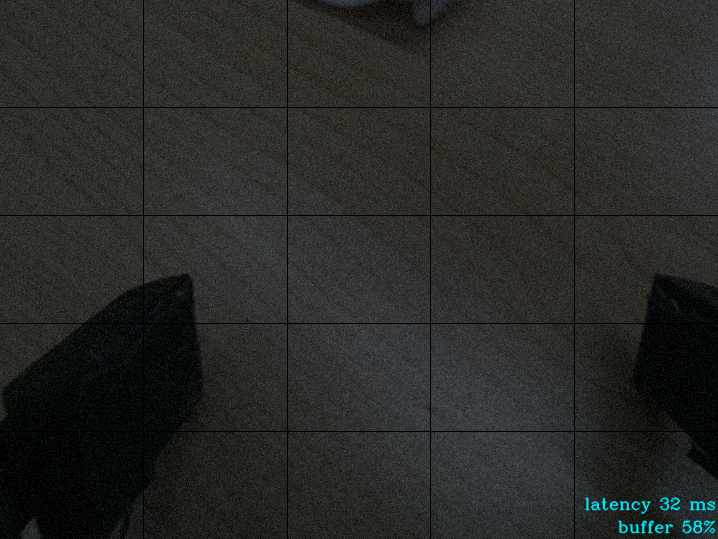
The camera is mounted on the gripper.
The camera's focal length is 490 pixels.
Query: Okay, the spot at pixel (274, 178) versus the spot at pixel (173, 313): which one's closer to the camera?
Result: the spot at pixel (173, 313)
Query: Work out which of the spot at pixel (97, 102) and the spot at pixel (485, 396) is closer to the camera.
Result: the spot at pixel (485, 396)
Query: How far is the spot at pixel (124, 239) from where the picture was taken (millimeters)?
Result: about 117 mm
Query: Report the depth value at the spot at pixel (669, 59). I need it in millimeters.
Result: about 139 mm
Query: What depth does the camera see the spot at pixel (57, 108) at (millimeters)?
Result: about 137 mm
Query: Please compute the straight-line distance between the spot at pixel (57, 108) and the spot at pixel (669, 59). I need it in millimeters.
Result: about 176 mm
